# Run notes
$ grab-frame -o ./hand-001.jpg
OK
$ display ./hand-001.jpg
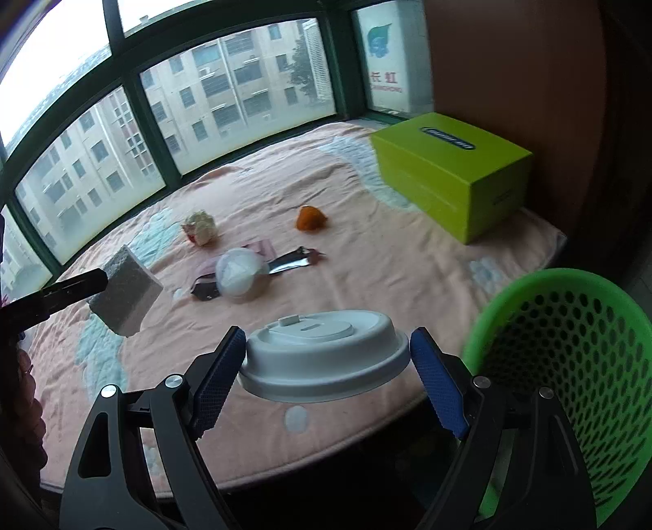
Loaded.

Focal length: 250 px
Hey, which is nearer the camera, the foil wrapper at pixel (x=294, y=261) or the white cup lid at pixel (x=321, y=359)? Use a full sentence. The nearer to the camera, of the foil wrapper at pixel (x=294, y=261) and the white cup lid at pixel (x=321, y=359), is the white cup lid.
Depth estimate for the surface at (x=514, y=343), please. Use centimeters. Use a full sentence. The estimated depth of the surface at (x=514, y=343) from the camera is 22.7 cm.
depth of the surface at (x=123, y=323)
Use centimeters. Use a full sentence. The z-distance from the camera to the surface at (x=123, y=323) is 15.1 cm.
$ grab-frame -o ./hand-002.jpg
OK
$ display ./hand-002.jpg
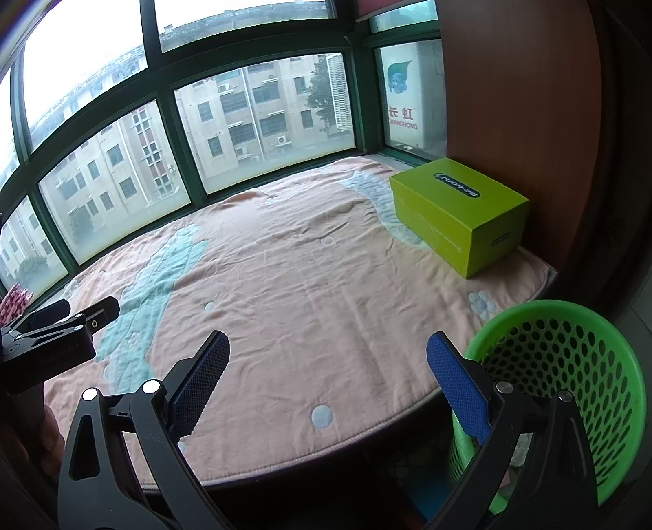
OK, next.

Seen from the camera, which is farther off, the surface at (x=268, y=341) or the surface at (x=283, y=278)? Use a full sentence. Of the surface at (x=268, y=341) and the surface at (x=283, y=278), the one sitting further away is the surface at (x=283, y=278).
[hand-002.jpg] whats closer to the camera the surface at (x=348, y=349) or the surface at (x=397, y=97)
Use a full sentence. For the surface at (x=348, y=349) versus the surface at (x=397, y=97), closer to the camera is the surface at (x=348, y=349).
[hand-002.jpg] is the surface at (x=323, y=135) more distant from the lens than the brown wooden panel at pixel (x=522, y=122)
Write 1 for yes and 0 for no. 1
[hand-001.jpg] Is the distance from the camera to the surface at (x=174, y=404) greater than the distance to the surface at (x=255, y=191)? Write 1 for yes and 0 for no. 0
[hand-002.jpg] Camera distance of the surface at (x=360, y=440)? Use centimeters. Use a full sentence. The estimated depth of the surface at (x=360, y=440) from the camera is 19.3 cm.
